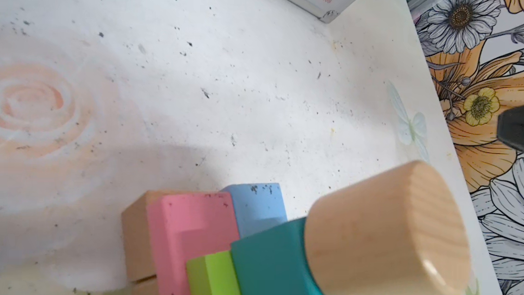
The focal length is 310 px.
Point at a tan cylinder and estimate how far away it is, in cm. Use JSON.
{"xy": [386, 241], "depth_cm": 6.3}
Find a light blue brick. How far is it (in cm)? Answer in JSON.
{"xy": [259, 208], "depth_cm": 13.3}
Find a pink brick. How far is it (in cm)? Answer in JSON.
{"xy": [191, 220], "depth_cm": 11.0}
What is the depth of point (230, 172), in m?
0.186
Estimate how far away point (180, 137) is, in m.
0.168
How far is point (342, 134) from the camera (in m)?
0.286
